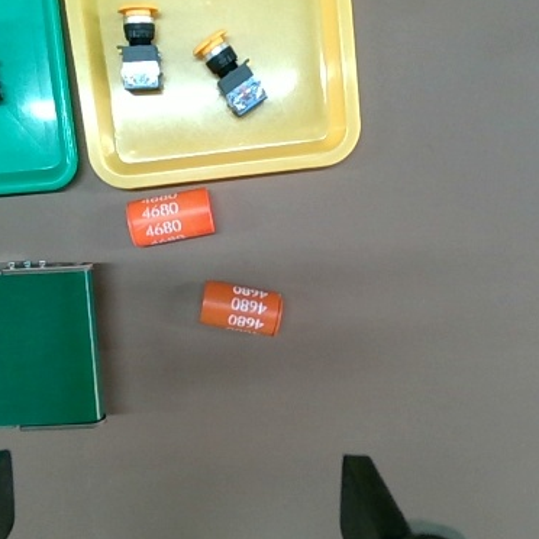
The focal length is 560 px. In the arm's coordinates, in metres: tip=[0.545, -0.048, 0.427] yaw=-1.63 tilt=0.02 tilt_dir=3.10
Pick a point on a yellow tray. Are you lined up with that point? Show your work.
Yellow tray: at (216, 148)
Going straight down, the gripper lands at: (205, 266)
Offset right in the picture: about 0.015 m
Offset up in the picture: about 0.121 m
Picture right, in the arm's axes = (cos(yaw), sin(yaw)) = (cos(-1.63), sin(-1.63)) = (-0.059, -0.998)
Picture up, in the arm's axes = (-sin(yaw), cos(yaw)) = (0.998, -0.059)
Move = offset right * picture right + offset up * picture up = 0.015 * (-0.059, -0.998) + 0.121 * (0.998, -0.059) = (0.120, -0.022) m
Target = tip + move = (0.545, -0.048) + (0.120, -0.022) = (0.665, -0.070) m
Distance to move = sqrt(0.120^2 + (-0.022)^2) = 0.122 m
Lined up (within 0.02 m)? 0.122 >= 0.02, so no
